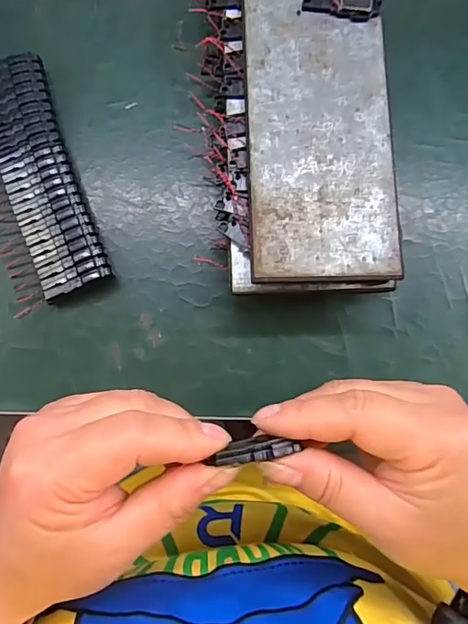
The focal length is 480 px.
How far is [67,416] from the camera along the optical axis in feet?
0.600

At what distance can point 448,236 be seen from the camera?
28.2 centimetres

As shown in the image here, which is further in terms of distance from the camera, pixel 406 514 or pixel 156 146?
pixel 156 146

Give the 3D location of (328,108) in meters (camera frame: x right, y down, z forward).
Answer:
(0.047, -0.101, 0.237)

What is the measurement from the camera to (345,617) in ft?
0.742

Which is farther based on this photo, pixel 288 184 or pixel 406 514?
pixel 288 184

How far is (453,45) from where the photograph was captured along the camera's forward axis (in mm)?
296

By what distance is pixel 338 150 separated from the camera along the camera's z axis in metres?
0.235

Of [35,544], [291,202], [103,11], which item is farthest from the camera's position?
[103,11]

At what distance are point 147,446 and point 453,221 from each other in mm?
219

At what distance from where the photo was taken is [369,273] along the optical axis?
228 millimetres

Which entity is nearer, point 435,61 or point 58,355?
point 58,355

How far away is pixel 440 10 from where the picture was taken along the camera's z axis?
0.979 feet

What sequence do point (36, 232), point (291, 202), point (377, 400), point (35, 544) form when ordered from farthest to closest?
point (36, 232) → point (291, 202) → point (377, 400) → point (35, 544)

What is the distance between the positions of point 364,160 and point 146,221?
0.122m

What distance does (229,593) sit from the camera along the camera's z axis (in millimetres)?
237

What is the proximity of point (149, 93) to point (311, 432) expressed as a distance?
21.8cm

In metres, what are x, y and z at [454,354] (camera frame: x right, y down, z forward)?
(0.123, 0.023, 0.275)

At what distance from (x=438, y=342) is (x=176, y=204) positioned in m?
0.168

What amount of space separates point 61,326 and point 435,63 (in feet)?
0.889

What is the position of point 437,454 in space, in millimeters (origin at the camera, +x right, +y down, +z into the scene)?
(73, 51, 178)

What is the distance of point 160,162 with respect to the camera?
27.9cm

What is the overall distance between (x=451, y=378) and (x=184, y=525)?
7.26 inches
